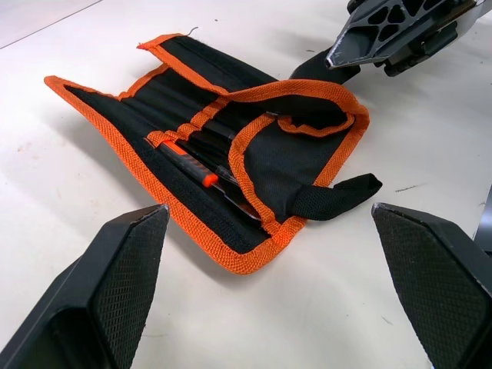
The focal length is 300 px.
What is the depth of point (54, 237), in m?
0.15
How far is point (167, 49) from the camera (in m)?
0.23
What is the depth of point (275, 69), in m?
0.23
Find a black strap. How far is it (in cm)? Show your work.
Position in the image: (334, 196)
Edges: (290, 208), (377, 191)
Apparent span = sqrt((377 - 290)^2 + (208 - 191)^2) = 89 px
Physical span ≈ 5.1 cm
Distance from the camera = focal length * physical span / apparent span = 300 * 5.1 / 89 = 17.2 cm
